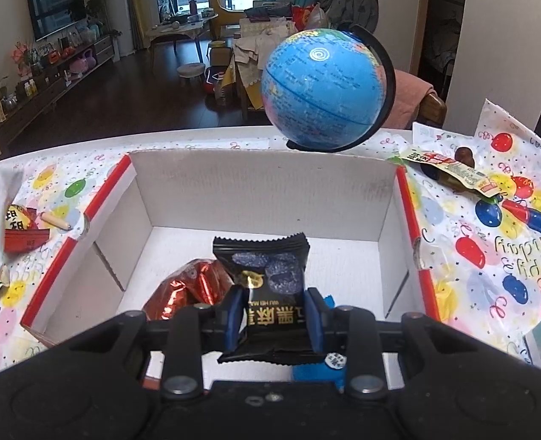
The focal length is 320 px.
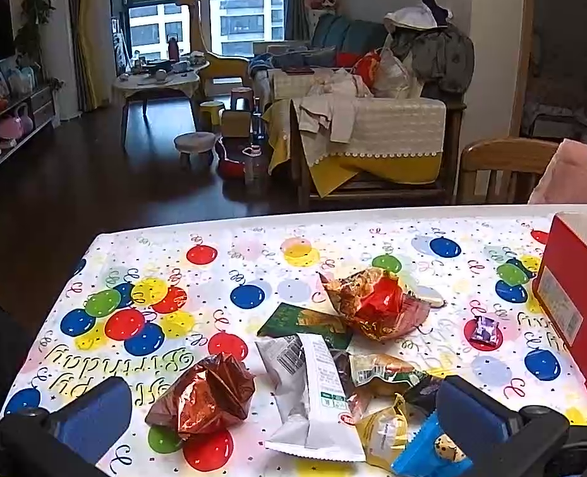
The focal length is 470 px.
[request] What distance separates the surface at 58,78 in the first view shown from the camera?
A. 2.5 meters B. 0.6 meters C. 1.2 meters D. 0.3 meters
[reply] A.
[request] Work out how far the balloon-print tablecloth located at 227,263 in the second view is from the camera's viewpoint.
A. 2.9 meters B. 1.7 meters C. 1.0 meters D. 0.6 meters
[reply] D.
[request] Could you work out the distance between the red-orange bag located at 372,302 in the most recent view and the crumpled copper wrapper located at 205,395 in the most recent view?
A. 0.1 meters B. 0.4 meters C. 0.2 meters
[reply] C.
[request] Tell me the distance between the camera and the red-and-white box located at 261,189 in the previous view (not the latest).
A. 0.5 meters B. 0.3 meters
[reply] B.
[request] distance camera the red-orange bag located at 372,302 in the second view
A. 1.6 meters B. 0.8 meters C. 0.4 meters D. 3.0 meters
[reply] C.
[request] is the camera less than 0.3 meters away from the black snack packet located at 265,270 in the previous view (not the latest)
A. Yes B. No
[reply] A.
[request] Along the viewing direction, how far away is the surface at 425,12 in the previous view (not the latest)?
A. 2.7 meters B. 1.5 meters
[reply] B.
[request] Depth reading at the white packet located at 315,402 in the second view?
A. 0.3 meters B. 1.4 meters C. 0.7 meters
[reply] A.
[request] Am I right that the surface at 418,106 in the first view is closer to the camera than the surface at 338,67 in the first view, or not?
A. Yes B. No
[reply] B.
